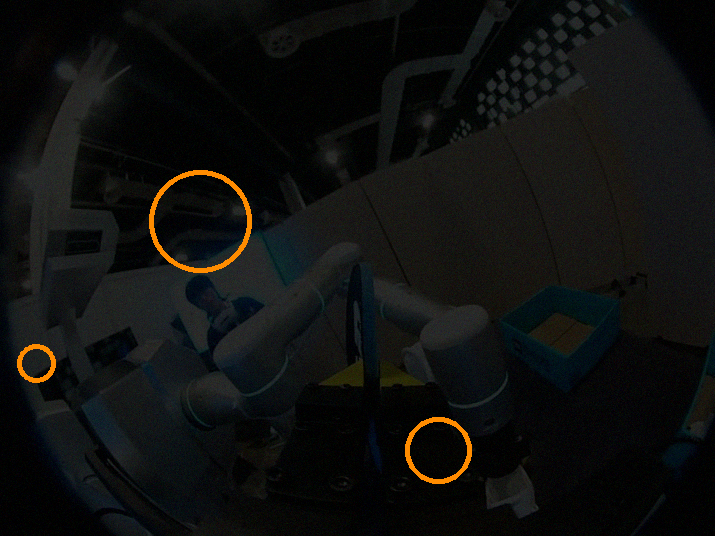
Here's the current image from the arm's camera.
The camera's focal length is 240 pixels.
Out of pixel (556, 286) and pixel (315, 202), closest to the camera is pixel (556, 286).
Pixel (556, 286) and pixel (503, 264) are 1.3 meters apart.
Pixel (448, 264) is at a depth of 2.0 meters.
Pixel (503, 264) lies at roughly 1.9 meters from the camera.
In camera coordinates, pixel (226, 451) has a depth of 0.4 meters.
